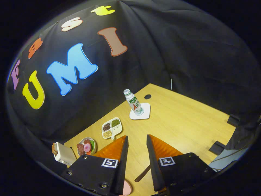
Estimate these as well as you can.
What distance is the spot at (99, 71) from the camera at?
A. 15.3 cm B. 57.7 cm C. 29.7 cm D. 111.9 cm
B
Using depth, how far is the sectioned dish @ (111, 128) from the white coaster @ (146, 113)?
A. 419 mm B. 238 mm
B
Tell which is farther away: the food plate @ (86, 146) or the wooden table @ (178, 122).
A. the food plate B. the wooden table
A
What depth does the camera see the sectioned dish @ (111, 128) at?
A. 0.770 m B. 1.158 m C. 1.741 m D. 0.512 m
D
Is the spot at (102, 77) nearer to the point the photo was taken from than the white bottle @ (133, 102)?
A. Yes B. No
B
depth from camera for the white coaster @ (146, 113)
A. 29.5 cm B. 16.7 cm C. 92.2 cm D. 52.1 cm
D
